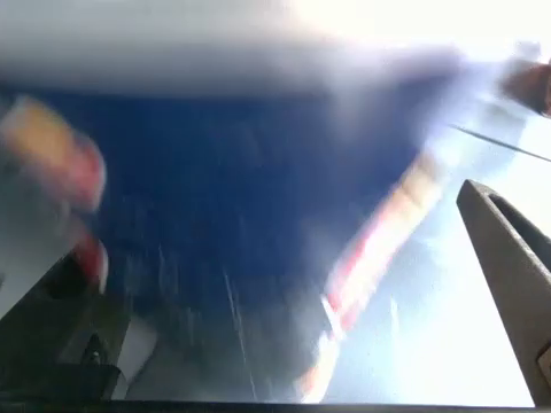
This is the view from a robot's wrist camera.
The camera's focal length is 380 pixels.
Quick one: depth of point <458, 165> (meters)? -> 0.277 m
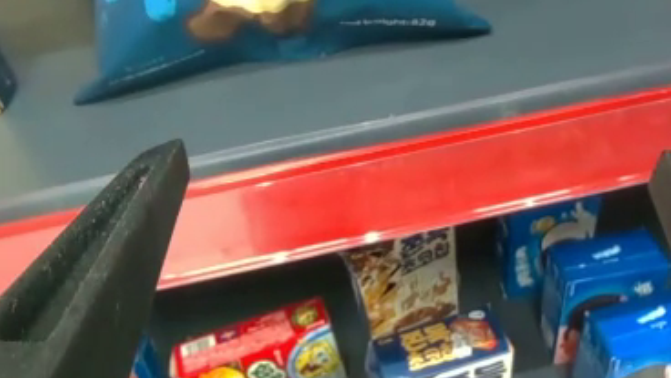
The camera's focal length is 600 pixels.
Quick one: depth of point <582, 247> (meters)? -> 0.560 m
